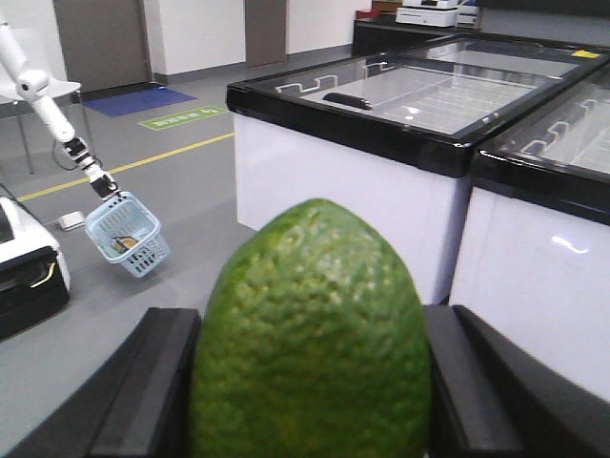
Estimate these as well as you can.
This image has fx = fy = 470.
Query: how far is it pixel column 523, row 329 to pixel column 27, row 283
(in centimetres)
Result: 159.6 centimetres
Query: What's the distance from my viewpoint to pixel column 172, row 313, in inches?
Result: 4.5 inches
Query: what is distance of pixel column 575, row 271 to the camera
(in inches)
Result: 38.7 inches
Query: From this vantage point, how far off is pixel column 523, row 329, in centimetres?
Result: 110.5 centimetres
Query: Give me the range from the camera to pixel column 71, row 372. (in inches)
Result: 60.6 inches
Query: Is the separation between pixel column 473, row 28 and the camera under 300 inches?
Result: yes
